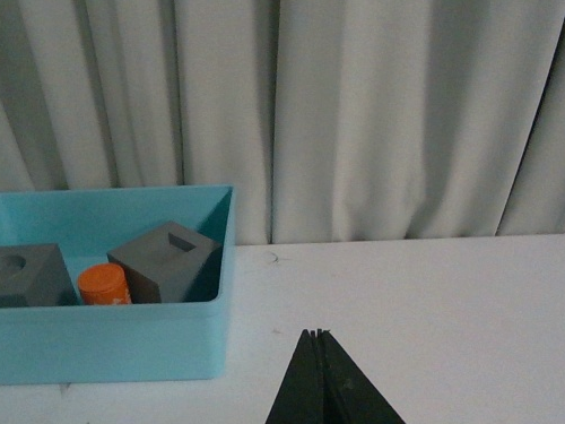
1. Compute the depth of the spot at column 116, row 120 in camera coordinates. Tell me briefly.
Estimated at 20.8 inches.
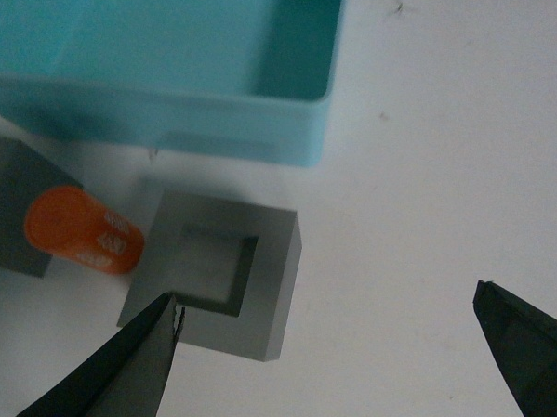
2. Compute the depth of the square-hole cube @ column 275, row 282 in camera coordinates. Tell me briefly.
Estimated at 8.4 inches.
